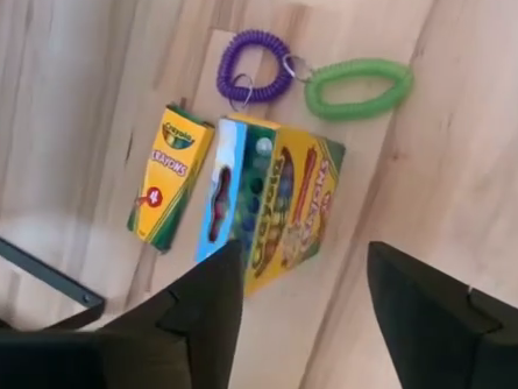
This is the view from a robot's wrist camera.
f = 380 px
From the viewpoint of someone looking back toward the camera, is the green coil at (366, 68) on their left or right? Left.
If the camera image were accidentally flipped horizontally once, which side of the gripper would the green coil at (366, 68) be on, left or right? Left.
